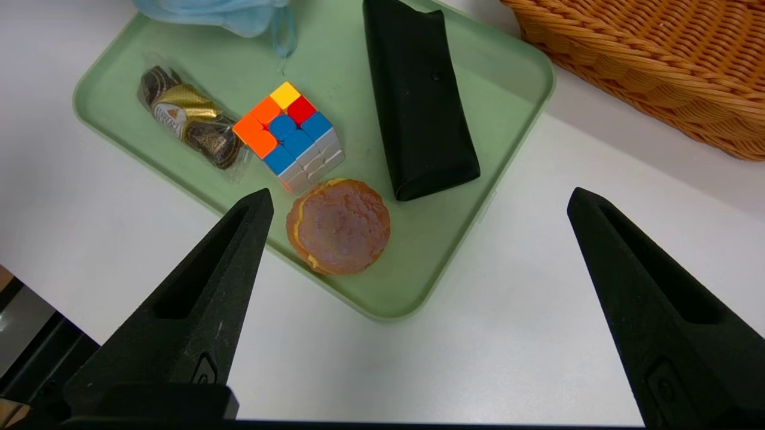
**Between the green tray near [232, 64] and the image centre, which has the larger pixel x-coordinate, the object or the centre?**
the centre

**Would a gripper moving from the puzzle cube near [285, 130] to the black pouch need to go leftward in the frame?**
no

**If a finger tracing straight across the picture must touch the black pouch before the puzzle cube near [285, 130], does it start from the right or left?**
right

